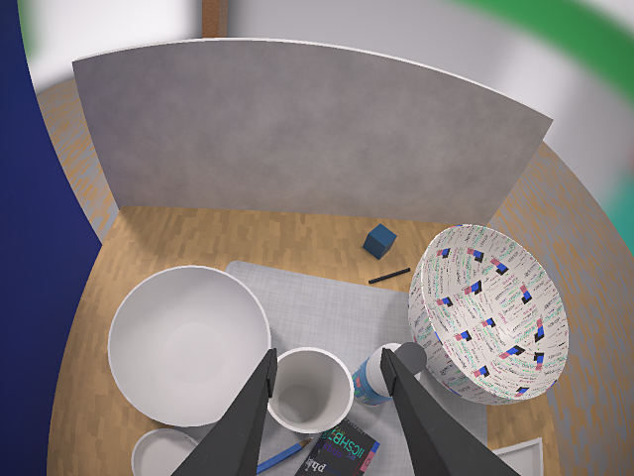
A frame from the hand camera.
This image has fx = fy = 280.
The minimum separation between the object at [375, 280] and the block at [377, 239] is 0.030 m.
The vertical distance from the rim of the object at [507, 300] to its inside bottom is 0.105 m.
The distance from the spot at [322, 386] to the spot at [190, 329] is 0.179 m.
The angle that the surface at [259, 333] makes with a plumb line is 32 deg.
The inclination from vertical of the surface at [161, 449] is 90 deg.
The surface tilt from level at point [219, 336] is 3 deg.
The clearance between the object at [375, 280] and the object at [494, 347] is 0.042 m.
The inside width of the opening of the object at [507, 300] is 0.247 m.
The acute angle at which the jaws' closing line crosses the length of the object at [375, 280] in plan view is 22 deg.
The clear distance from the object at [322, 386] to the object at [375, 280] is 0.175 m.
